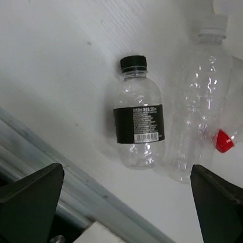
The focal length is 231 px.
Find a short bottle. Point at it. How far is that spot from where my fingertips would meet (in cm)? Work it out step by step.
Where the fingertips would meet: at (125, 169), depth ≈ 14.9 cm
Short bottle: at (139, 153), depth ≈ 27.4 cm
Ahead = object depth - fingertip depth = 27.4 - 14.9 = 12.5 cm
Right of the fingertips ≈ 1.2 cm
Down from the fingertips ≈ -0.4 cm
Distance = √(ahead² + right² + down²) = √(12.5² + 1.2² + (-0.4)²) = 12.6 cm
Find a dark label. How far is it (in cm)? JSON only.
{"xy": [136, 120], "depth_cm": 26.1}
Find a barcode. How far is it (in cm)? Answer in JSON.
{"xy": [147, 137], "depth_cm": 26.6}
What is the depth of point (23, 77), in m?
0.277
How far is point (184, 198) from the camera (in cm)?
39.1
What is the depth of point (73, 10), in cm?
26.3
